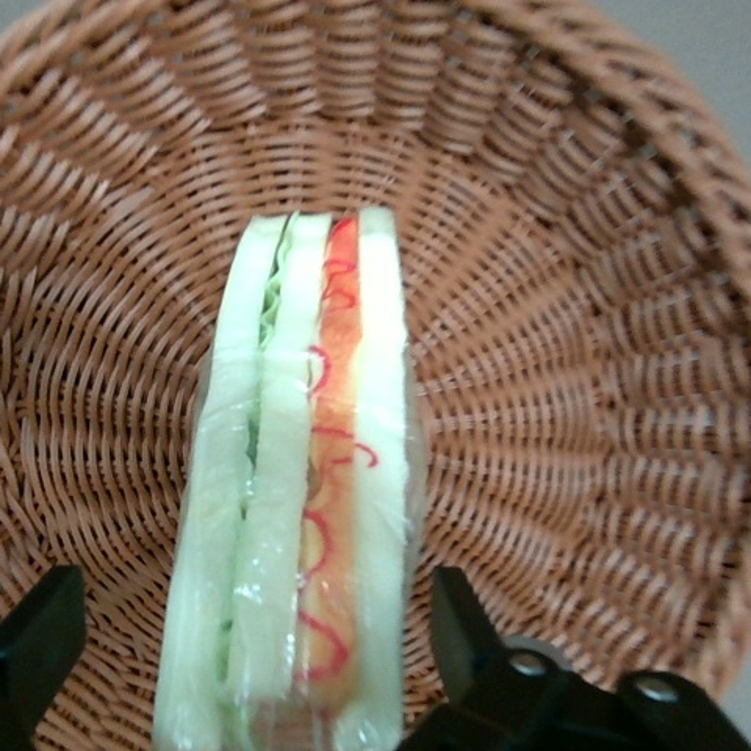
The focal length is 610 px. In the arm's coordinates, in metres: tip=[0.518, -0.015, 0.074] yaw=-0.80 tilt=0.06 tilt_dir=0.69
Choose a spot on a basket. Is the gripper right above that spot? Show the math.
Basket: at (8, 344)
Where the gripper would land: (262, 577)
Offset right in the picture ≈ -0.092 m
Offset up in the picture ≈ 0.062 m
Picture right, in the arm's axes = (cos(yaw), sin(yaw)) = (cos(-0.80), sin(-0.80)) = (0.697, -0.717)
Picture up, in the arm's axes = (-sin(yaw), cos(yaw)) = (0.717, 0.697)
Move = offset right × picture right + offset up × picture up = -0.092 × (0.697, -0.717) + 0.062 × (0.717, 0.697) = (-0.020, 0.109) m
Target = tip + move = (0.518, -0.015) + (-0.020, 0.109) = (0.498, 0.094) m
Length of the move = √((-0.020)² + 0.109²) = 0.111 m
Lined up (within 0.02 m)? 0.111 ≥ 0.02, so no
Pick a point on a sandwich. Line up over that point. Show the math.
Sandwich: at (296, 499)
Where the gripper would land: (262, 577)
Offset right in the picture ≈ 0.010 m
Offset up in the picture ≈ 0.031 m
Picture right, in the arm's axes = (cos(yaw), sin(yaw)) = (cos(-0.80), sin(-0.80)) = (0.697, -0.717)
Picture up, in the arm's axes = (-sin(yaw), cos(yaw)) = (0.717, 0.697)
Move = offset right × picture right + offset up × picture up = 0.010 × (0.697, -0.717) + 0.031 × (0.717, 0.697) = (0.029, 0.014) m
Target = tip + move = (0.518, -0.015) + (0.029, 0.014) = (0.547, -0.001) m
Length of the move = √(0.029² + 0.014²) = 0.032 m
Lined up already (within 0.02 m)? 0.032 ≥ 0.02, so no
